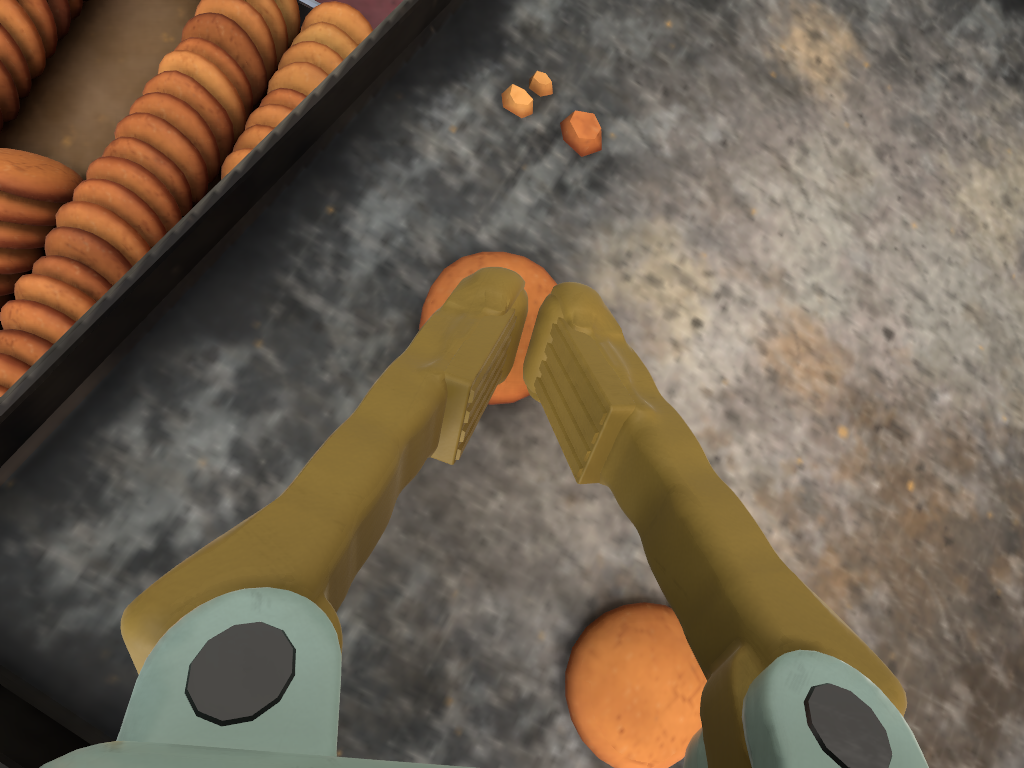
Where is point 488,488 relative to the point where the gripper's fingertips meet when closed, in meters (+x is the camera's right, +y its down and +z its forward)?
(-0.010, 0.046, 0.032)

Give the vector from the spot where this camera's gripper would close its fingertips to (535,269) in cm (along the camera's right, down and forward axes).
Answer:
(0.4, -2.1, 3.5)

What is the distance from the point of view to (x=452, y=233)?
174 millimetres

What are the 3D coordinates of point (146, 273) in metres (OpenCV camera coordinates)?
(-0.091, -0.028, 0.137)

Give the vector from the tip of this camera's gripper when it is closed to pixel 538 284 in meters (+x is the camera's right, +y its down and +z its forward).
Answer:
(0.005, -0.016, 0.032)

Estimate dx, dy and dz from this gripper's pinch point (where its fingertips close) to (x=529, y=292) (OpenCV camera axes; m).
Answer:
(0.002, -0.013, 0.030)

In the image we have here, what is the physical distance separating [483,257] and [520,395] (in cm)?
4.3

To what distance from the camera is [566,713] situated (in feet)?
0.534

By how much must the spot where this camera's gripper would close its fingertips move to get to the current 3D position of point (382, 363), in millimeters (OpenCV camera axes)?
(-42, 8, 30)

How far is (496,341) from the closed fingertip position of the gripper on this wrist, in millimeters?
29

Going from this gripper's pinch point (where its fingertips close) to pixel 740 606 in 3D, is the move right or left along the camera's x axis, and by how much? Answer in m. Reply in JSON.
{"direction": "right", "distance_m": 0.028}

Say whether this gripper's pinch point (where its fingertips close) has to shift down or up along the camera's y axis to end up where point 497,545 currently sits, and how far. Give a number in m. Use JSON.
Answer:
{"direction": "down", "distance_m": 0.063}

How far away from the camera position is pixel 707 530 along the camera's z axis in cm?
8.3

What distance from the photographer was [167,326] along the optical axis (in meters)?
0.155

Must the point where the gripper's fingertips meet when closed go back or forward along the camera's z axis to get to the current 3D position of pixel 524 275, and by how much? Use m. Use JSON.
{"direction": "forward", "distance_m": 0.031}

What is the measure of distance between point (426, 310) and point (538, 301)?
1.33 inches

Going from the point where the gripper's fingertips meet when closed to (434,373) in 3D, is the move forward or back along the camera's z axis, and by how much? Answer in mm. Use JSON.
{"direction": "back", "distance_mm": 39}

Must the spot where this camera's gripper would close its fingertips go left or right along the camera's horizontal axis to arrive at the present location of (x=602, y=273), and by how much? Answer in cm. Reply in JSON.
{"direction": "right", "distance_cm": 2.7}

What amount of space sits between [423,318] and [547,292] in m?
0.038

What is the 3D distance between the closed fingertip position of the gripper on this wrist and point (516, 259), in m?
0.042
